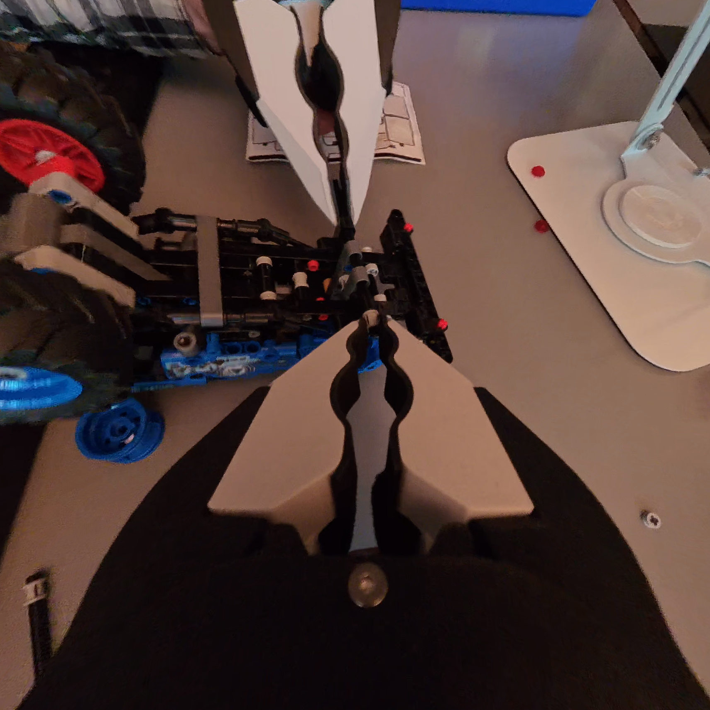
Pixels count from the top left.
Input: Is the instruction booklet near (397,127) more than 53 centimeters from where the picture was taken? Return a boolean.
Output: false
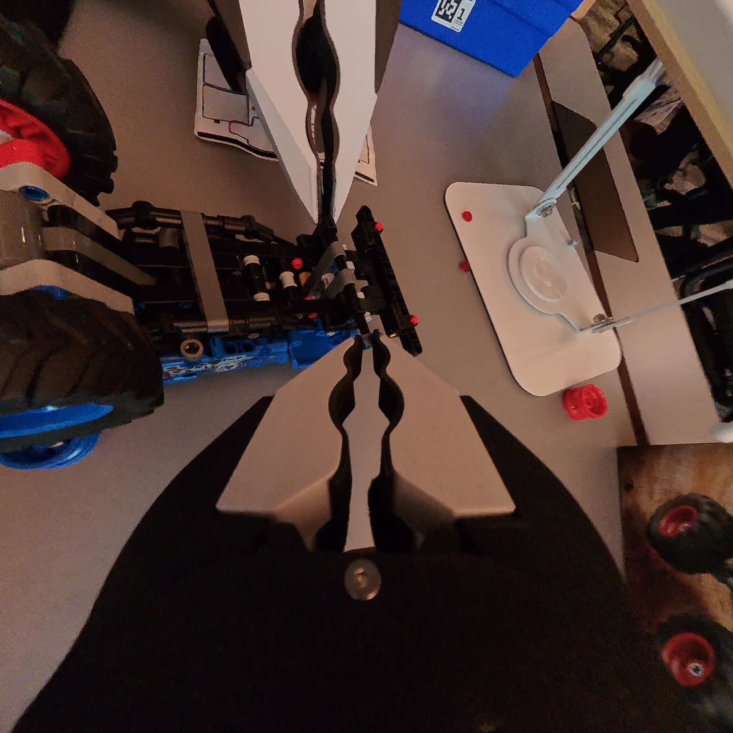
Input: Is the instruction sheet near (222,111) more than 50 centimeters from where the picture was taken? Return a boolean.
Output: false
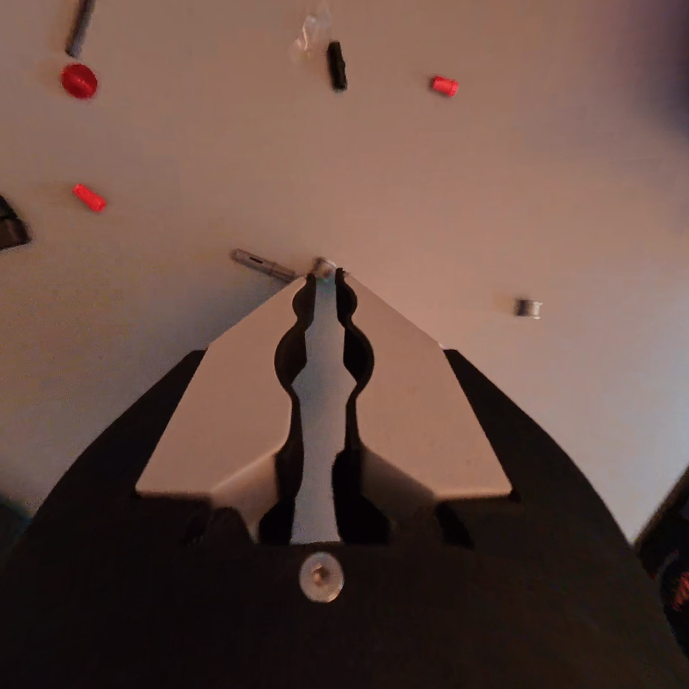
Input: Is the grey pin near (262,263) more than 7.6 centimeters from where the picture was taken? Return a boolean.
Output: true
